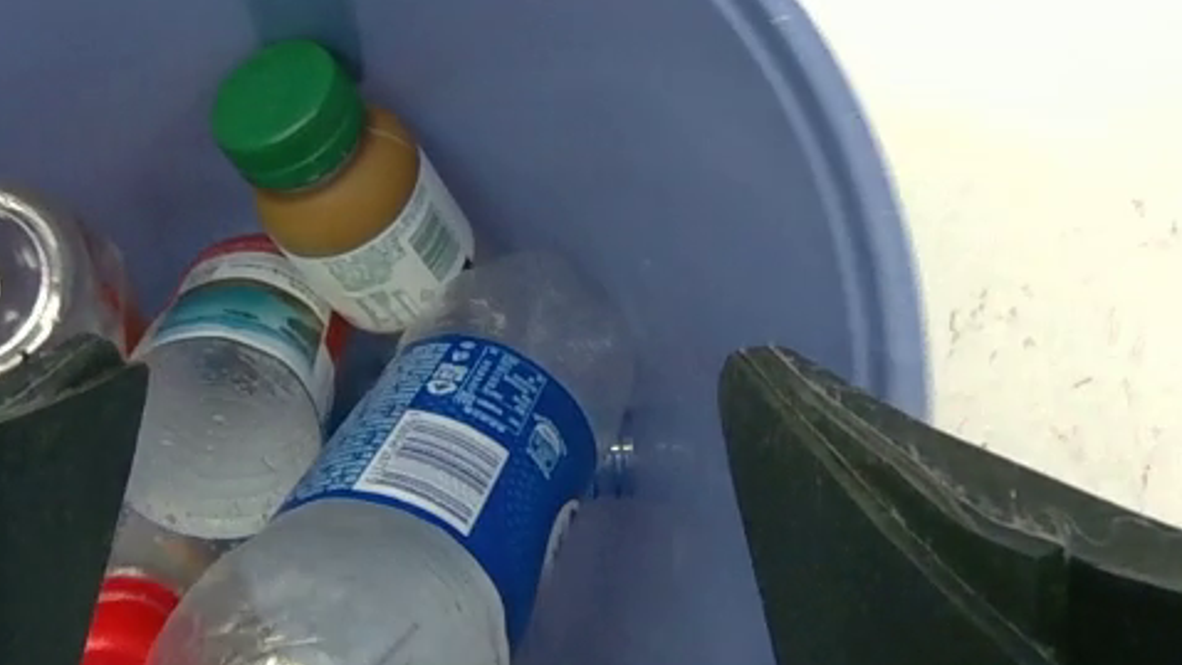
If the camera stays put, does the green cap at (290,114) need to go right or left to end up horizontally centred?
right
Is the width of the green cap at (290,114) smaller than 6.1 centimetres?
yep
